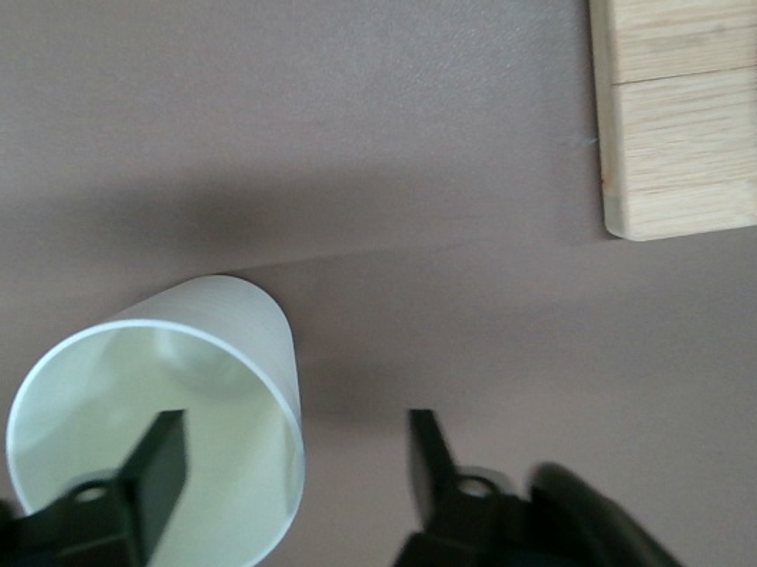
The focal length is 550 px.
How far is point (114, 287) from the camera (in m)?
0.21
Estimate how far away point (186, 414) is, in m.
0.20
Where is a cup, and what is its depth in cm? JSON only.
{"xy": [143, 352], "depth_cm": 20.0}
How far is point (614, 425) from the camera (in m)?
0.22
